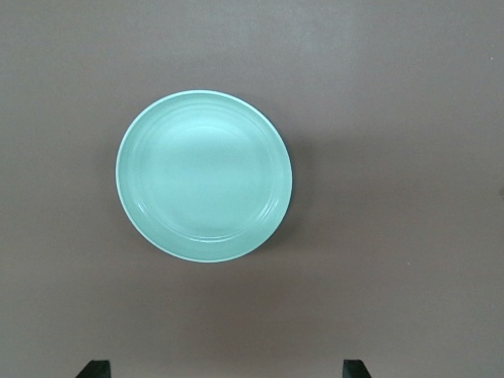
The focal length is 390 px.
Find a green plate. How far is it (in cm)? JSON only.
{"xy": [205, 170], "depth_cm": 45.7}
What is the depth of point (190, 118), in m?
0.435
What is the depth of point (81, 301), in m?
0.524
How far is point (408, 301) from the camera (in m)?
0.515
